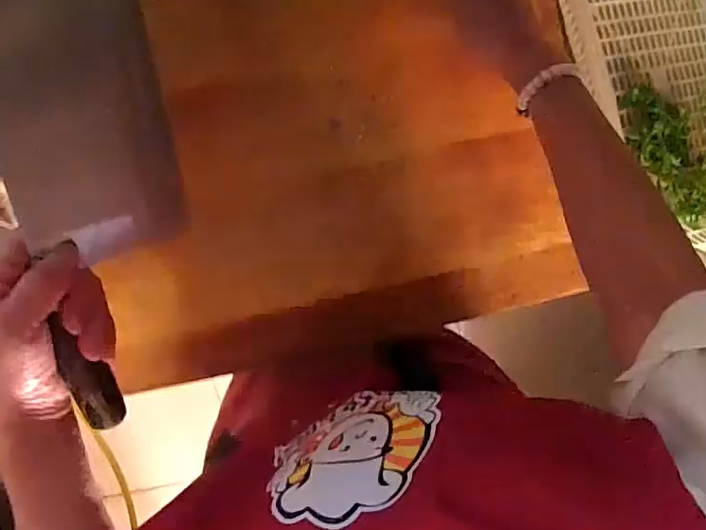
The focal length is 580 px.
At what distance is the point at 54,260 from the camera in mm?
291

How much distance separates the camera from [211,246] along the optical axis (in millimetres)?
479

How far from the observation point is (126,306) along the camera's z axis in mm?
476

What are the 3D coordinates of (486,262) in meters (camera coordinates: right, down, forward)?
(0.114, -0.002, 0.491)

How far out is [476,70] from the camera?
0.475m

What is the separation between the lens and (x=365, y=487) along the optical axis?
0.247 m

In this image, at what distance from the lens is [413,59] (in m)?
0.477

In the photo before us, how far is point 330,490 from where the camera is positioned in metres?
0.253

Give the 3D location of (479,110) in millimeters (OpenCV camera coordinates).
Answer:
(110, -132, 479)

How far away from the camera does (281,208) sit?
0.481m

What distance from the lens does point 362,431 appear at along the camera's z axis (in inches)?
11.13
